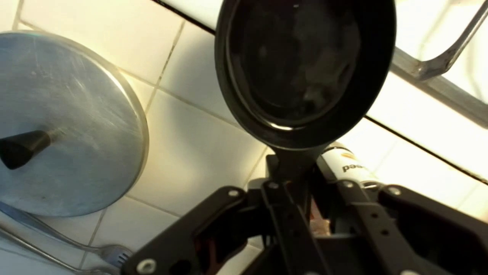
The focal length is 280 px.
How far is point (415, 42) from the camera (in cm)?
25.9
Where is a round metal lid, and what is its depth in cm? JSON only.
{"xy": [88, 114], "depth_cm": 21.6}
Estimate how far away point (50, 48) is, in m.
0.20
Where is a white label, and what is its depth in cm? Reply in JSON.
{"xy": [347, 165], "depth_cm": 21.6}
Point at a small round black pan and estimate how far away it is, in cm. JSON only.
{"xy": [305, 68], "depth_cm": 16.5}
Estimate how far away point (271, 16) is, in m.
0.15
